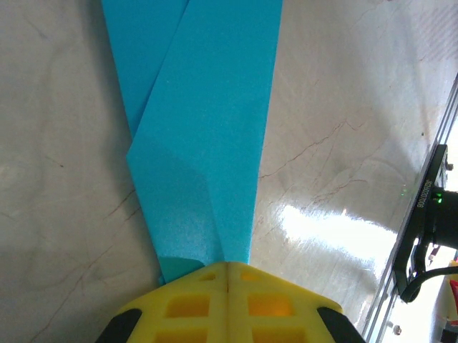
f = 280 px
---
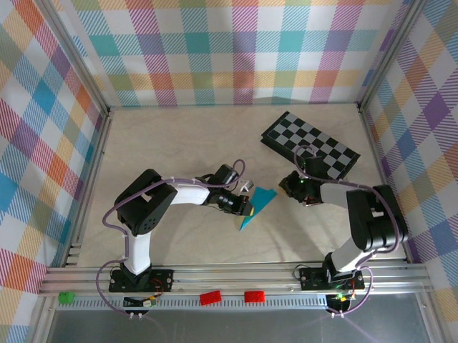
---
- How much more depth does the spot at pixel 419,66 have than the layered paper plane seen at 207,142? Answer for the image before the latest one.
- 17.8 cm
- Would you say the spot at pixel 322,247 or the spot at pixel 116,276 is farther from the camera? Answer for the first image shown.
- the spot at pixel 322,247
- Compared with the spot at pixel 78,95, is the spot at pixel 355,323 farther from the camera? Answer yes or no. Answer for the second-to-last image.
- yes
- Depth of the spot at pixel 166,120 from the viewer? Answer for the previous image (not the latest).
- 7.0 cm
